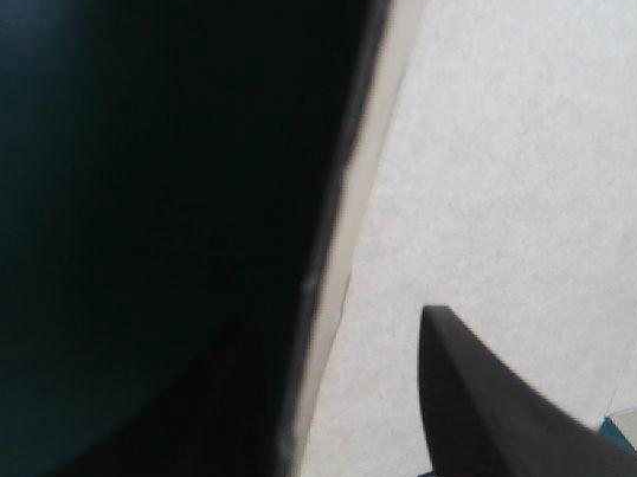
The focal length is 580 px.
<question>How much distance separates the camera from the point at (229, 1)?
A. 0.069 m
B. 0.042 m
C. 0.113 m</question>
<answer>C</answer>
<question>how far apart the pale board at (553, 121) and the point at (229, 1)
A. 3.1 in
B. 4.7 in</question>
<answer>B</answer>
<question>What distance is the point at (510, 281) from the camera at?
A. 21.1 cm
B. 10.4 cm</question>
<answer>A</answer>
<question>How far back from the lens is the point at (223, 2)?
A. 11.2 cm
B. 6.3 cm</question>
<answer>A</answer>
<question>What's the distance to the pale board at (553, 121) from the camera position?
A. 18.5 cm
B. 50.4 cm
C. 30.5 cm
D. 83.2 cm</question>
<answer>A</answer>
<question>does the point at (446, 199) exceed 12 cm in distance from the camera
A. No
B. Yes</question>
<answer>B</answer>
